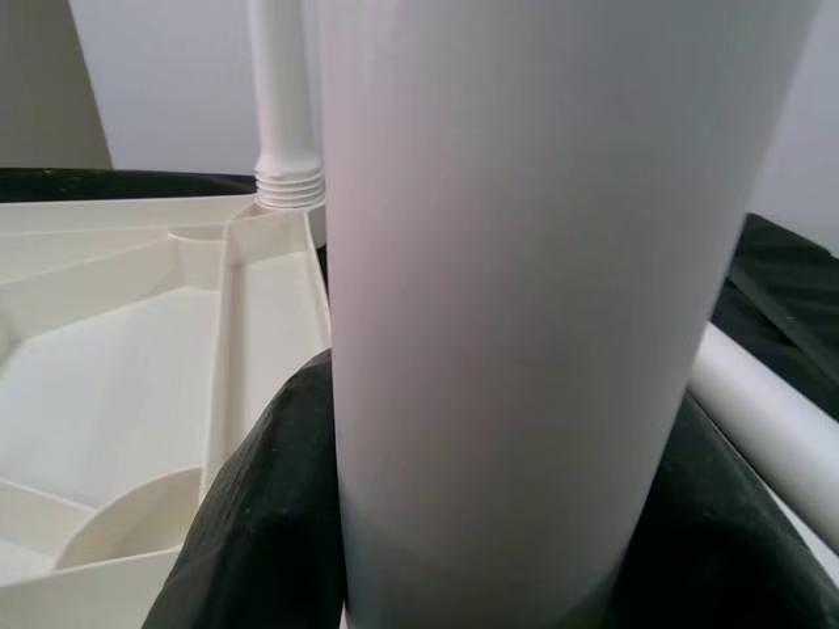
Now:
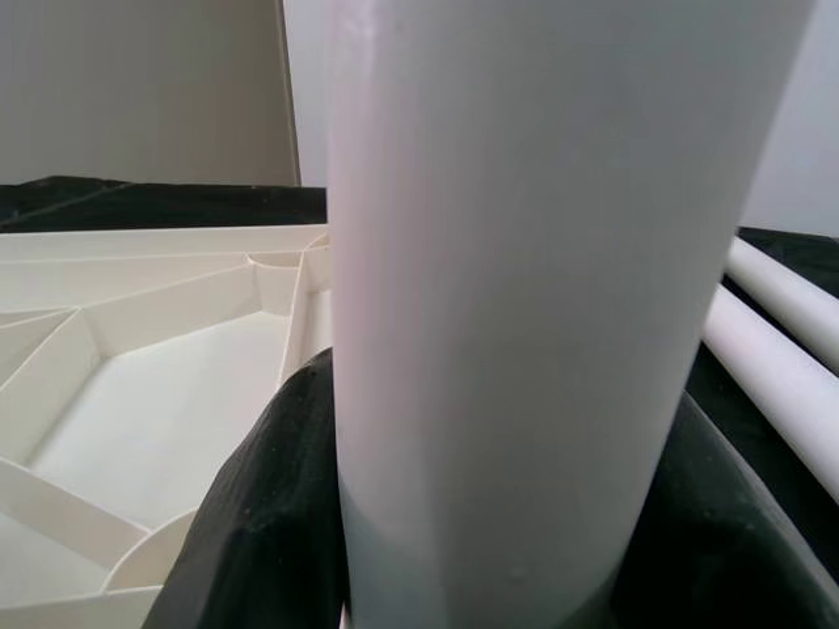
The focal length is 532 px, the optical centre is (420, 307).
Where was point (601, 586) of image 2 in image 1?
on the gripper
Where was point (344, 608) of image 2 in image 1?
on the gripper
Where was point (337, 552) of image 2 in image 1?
on the gripper
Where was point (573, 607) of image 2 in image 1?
on the gripper
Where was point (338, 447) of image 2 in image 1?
on the gripper
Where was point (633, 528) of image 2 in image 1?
on the gripper
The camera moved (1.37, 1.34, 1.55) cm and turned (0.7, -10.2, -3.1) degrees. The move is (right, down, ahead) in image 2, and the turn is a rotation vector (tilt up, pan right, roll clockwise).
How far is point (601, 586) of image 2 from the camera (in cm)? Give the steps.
In image 1: it moves with the camera, so can't triangulate
Estimated depth ≈ 5.9 cm
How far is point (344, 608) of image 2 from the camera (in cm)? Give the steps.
In image 1: it moves with the camera, so can't triangulate
Estimated depth ≈ 6.7 cm
